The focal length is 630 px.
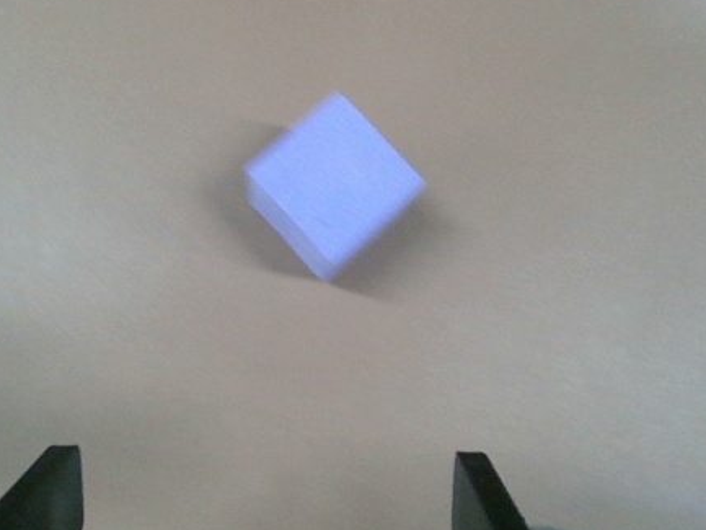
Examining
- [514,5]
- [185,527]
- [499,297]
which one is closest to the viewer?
[185,527]

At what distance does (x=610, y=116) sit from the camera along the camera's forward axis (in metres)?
0.38

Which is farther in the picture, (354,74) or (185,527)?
(354,74)

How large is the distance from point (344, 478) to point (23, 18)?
320mm

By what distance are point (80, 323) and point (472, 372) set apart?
8.42 inches

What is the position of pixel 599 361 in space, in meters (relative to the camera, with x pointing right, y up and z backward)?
(0.135, -0.053, -0.358)

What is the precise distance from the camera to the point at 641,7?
391mm

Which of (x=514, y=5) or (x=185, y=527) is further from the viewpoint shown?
(x=514, y=5)

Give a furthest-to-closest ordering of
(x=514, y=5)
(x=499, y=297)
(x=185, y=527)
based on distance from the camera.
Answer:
(x=514, y=5) → (x=499, y=297) → (x=185, y=527)

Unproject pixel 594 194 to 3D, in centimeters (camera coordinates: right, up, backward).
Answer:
(13.8, 4.1, -37.1)

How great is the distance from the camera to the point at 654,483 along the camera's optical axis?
352 millimetres

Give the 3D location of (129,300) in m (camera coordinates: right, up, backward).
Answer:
(-0.122, -0.019, -0.337)

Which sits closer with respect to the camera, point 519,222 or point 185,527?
point 185,527

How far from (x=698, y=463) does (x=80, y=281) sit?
0.35 metres

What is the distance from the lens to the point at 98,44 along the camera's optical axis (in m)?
0.35

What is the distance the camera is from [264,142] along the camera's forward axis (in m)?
0.36

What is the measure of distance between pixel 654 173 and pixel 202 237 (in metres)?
0.26

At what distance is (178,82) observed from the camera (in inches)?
14.05

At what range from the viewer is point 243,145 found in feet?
1.17

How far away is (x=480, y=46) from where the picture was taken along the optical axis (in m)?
0.38

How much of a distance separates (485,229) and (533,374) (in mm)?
84

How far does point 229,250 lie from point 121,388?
94 mm

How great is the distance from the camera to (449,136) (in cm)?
36.8
